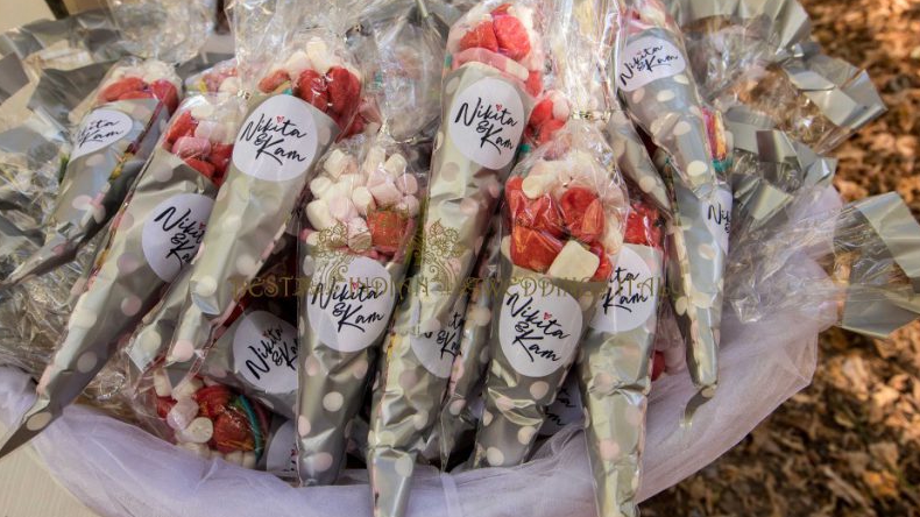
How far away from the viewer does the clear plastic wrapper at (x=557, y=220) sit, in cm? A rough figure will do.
around 39 centimeters
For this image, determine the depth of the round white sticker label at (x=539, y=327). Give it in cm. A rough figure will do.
around 40 centimeters
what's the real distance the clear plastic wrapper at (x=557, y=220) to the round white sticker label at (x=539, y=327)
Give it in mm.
around 54 millimeters
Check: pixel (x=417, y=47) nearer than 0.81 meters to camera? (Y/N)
Y
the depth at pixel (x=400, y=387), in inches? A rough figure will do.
around 16 inches
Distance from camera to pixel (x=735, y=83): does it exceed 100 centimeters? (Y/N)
N
